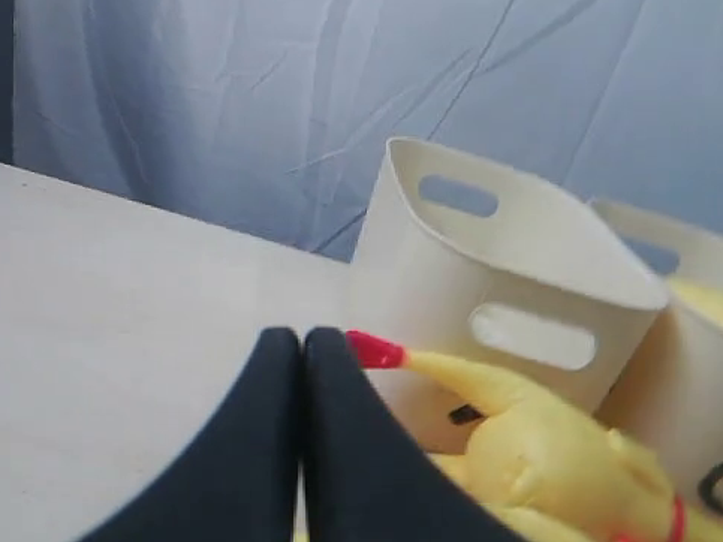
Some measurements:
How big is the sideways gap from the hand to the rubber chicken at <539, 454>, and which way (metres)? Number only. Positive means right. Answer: +0.130
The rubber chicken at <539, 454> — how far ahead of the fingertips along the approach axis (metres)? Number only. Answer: 0.223
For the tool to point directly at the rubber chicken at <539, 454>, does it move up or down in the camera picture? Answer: down
